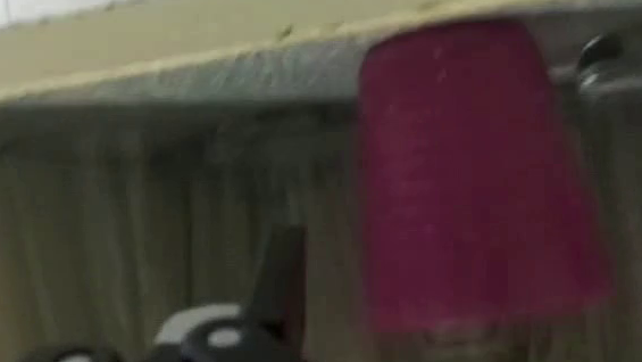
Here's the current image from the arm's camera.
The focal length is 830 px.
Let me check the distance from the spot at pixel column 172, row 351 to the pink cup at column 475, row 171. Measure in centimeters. ~12.6 cm
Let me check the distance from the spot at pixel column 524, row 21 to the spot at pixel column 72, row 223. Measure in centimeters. ~20.7 cm
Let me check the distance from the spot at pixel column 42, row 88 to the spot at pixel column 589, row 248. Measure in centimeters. ~16.6 cm
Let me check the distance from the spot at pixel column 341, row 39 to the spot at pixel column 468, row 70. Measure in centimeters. ~3.7 cm
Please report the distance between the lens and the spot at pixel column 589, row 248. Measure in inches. ~9.3 in
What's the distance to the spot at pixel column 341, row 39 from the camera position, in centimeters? ~23.5 cm
